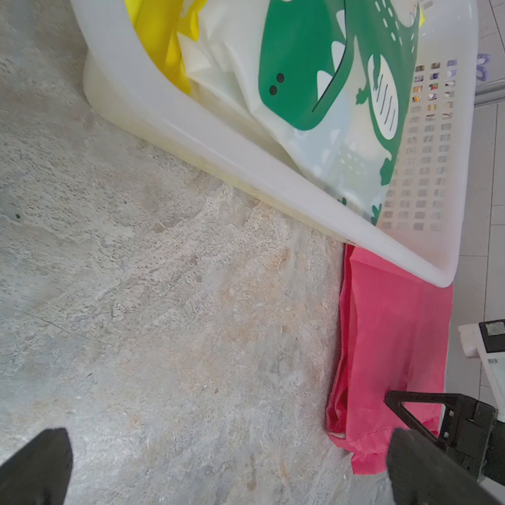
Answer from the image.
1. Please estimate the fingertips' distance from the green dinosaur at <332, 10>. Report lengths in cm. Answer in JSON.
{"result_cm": 20.1}
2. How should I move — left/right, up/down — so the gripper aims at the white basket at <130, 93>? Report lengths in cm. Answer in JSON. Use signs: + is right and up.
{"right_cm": -2.8, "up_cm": 7.9}
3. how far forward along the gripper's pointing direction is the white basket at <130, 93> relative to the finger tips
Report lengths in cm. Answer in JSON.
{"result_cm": 3.6}
